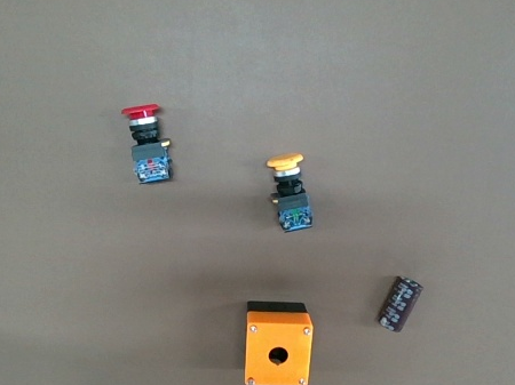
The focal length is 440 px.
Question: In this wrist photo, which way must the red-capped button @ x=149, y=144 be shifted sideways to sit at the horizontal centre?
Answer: right

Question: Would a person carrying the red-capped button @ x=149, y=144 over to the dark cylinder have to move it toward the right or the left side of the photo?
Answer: right

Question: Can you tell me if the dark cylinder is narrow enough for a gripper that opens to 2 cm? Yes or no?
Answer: no

